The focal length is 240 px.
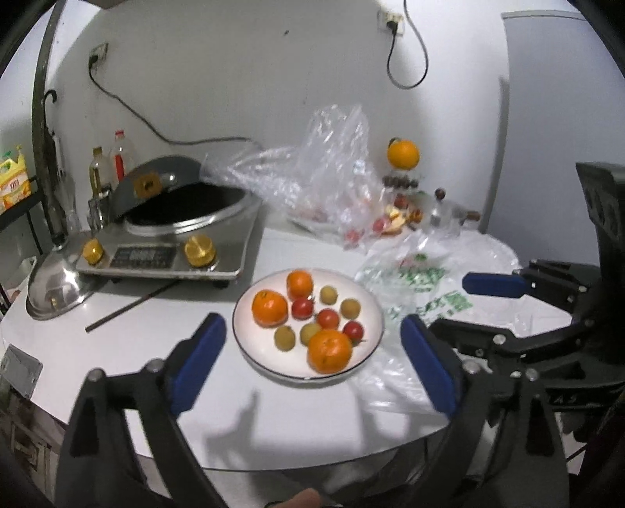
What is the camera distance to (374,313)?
0.917 ft

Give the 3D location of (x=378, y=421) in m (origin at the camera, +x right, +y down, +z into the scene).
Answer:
(0.065, 0.163, 0.181)

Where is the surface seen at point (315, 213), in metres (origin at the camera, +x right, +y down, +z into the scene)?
(0.010, -0.078, 0.481)

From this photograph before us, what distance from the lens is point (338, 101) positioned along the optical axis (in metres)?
0.609

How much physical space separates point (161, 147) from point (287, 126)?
0.396 m

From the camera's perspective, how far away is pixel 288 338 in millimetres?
246

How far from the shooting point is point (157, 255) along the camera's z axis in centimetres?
29.4

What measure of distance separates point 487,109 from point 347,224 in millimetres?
853

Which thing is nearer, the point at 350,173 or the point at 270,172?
the point at 350,173

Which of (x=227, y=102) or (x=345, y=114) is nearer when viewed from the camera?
(x=345, y=114)

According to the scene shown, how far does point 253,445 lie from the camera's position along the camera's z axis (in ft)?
0.520

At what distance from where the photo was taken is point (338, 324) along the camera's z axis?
0.892 ft

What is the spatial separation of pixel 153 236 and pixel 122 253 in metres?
0.060

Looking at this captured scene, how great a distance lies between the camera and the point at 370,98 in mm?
611

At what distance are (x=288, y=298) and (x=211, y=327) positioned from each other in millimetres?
226

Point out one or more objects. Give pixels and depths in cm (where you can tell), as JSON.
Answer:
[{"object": "white plate", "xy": [250, 348], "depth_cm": 23.4}, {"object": "printed bag", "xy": [422, 281], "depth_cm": 37.5}, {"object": "black wok", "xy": [188, 215], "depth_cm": 36.2}, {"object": "steel lid", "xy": [55, 289]}, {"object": "orange", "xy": [403, 154], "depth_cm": 59.1}]

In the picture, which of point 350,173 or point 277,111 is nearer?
point 350,173

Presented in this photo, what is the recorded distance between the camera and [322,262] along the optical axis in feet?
1.394
